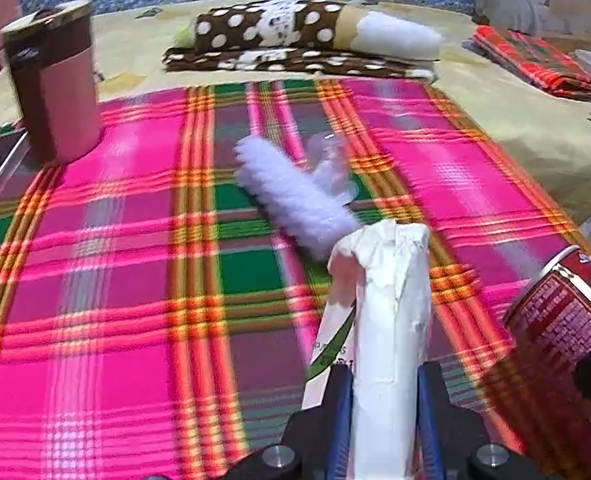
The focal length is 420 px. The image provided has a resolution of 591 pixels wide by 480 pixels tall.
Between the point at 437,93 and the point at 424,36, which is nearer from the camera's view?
the point at 437,93

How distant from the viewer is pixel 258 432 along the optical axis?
164 millimetres

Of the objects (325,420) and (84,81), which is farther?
(84,81)

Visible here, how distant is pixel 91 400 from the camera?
6.82 inches

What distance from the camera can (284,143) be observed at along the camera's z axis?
34.9 centimetres

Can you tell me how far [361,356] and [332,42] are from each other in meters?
0.692

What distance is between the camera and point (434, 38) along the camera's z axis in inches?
25.61

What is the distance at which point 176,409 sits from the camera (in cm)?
17.1

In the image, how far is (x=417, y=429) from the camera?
9.7cm

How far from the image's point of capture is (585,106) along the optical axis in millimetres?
715

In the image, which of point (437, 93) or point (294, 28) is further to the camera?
point (294, 28)

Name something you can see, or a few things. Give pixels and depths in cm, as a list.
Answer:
- white foam sleeve (296,201): 23.4 cm
- crumpled white paper bag (388,338): 10.9 cm
- maroon tumbler (54,81): 27.6 cm

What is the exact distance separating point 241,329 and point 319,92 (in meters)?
0.297

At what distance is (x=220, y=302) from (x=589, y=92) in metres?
0.947

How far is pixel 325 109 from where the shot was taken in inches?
15.61

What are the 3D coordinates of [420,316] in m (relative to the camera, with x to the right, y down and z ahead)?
(0.036, 0.022, 0.115)

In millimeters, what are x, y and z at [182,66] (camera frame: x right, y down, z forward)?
(-215, -311, 693)

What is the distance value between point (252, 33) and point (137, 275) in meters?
0.590
